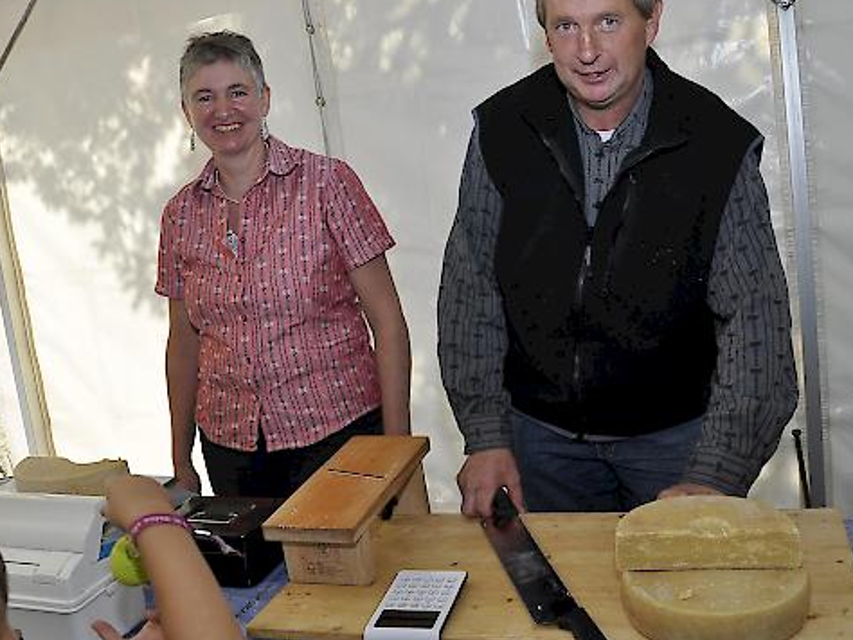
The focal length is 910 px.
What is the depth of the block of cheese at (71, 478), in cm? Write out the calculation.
Edge pixels: (13, 469), (130, 473)
Real size ≈ 22.2 cm
Apparent size = sqrt((130 - 13)^2 + (473 - 469)^2) = 117 px
Distance = focal length * real size / apparent size = 910 * 22.2 / 117 = 172.7 cm
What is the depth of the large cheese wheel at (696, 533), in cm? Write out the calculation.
Edge pixels: (614, 535), (799, 532)
Real size ≈ 25.7 cm
Apparent size = sqrt((799 - 614)^2 + (535 - 532)^2) = 185 px
Distance = focal length * real size / apparent size = 910 * 25.7 / 185 = 126.4 cm
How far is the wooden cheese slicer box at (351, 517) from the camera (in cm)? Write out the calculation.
Edge pixels: (288, 578), (429, 445)
Real size ≈ 31.6 cm
Apparent size = sqrt((429 - 288)^2 + (578 - 445)^2) = 194 px
Distance = focal length * real size / apparent size = 910 * 31.6 / 194 = 148.2 cm
